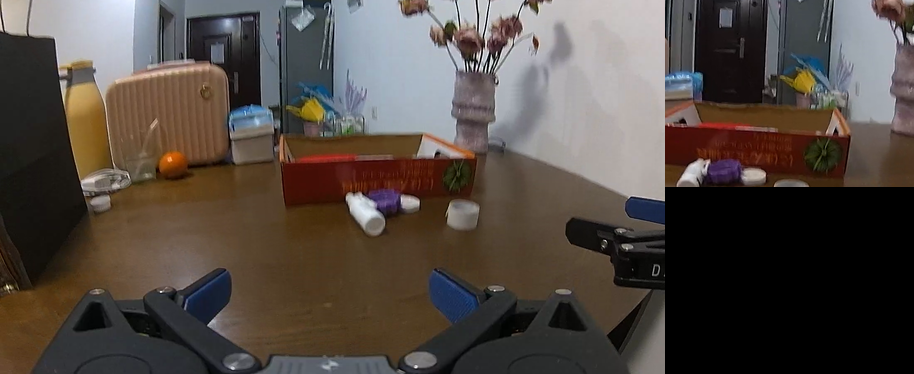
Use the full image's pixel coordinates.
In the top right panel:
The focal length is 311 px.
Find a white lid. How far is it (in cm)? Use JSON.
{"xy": [753, 177], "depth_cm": 44.4}
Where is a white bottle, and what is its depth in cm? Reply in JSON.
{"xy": [692, 179], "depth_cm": 38.3}
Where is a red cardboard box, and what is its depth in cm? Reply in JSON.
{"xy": [748, 154], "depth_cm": 47.4}
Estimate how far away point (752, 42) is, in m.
4.933
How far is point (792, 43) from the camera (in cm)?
326.2
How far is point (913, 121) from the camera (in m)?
0.767
